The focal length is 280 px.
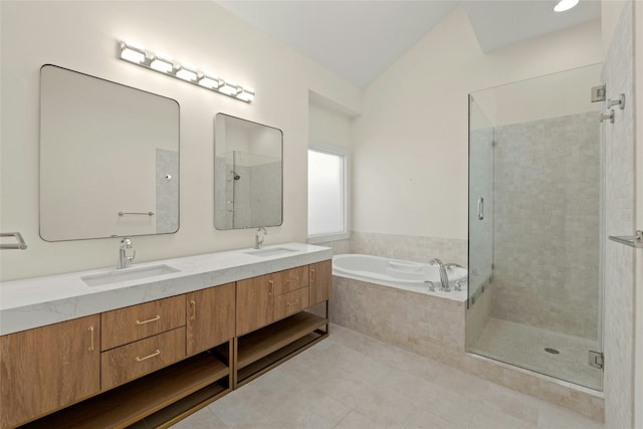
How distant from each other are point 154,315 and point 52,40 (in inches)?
62.9

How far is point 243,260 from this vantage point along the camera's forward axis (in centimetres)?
200

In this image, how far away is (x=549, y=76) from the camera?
7.98 feet

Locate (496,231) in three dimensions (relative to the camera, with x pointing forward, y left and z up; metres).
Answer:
(2.72, -1.72, -0.17)

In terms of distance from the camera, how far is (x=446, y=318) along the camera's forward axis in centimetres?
218

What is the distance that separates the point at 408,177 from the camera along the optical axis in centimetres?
340

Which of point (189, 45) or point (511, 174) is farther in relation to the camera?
point (511, 174)

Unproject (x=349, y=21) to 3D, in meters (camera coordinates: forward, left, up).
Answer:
(2.78, -0.28, 1.92)

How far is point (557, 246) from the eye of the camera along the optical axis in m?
2.51

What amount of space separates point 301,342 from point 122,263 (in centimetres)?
155

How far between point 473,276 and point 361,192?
1854 millimetres

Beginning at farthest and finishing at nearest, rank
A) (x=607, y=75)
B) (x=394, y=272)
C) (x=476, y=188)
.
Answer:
(x=394, y=272), (x=476, y=188), (x=607, y=75)

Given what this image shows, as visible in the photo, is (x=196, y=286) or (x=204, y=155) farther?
(x=204, y=155)

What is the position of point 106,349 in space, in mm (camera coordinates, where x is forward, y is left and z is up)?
(1283, 989, -621)

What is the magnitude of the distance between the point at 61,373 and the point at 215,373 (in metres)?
0.81

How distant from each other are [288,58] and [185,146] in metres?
1.49

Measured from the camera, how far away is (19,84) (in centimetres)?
144

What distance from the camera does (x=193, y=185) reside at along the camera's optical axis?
7.01 ft

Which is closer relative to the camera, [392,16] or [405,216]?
[392,16]

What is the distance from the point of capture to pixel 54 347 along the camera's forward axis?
1145 millimetres

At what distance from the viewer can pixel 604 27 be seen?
5.63 feet

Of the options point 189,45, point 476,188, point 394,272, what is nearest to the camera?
point 189,45

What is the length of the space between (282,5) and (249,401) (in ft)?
10.1
